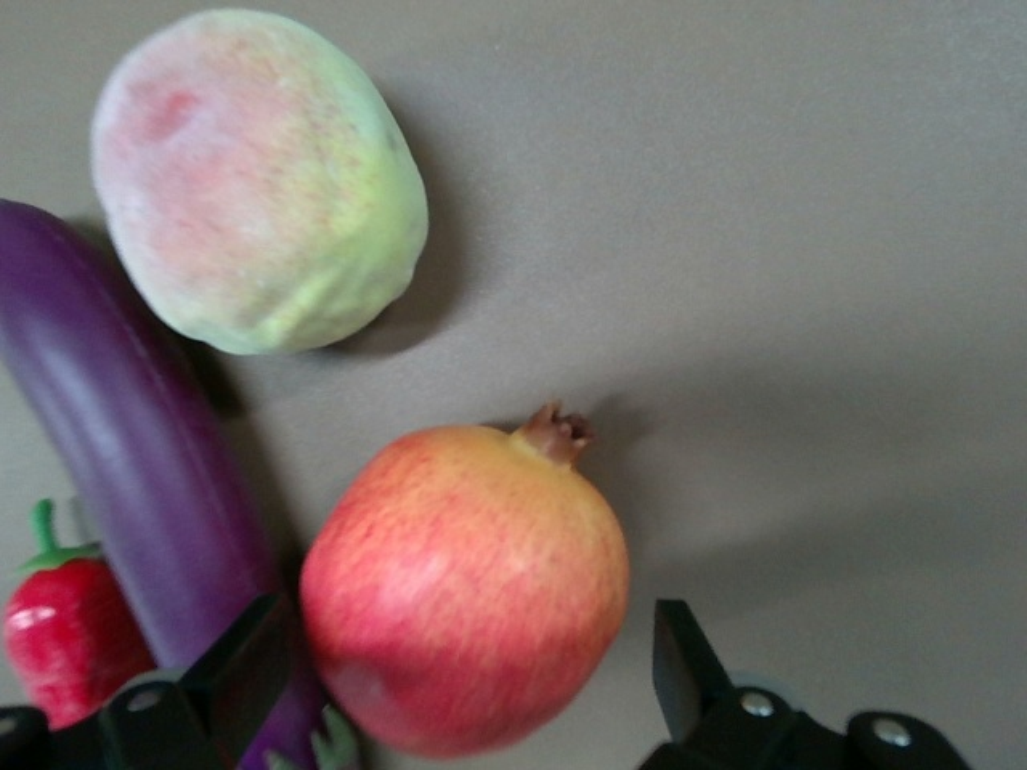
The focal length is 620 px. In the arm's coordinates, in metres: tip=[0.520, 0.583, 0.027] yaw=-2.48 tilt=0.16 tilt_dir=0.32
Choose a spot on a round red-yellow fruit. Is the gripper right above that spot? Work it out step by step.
Round red-yellow fruit: pixel (466, 584)
Where the gripper would land: (476, 613)
Offset right in the picture ~ 0.006 m
Offset up in the picture ~ 0.021 m
Picture right, in the arm's axes = (cos(yaw), sin(yaw)) = (cos(-2.48), sin(-2.48)) = (-0.789, -0.614)
Picture up, in the arm's axes = (-sin(yaw), cos(yaw)) = (0.614, -0.789)
Move = offset right * picture right + offset up * picture up = 0.006 * (-0.789, -0.614) + 0.021 * (0.614, -0.789) = (0.008, -0.020) m
New position = tip + move = (0.520, 0.583) + (0.008, -0.020) = (0.528, 0.563) m
Distance to move = sqrt(0.008**2 + (-0.020)**2) = 0.022 m
Lined up (within 0.02 m)? 0.022 >= 0.02, so no
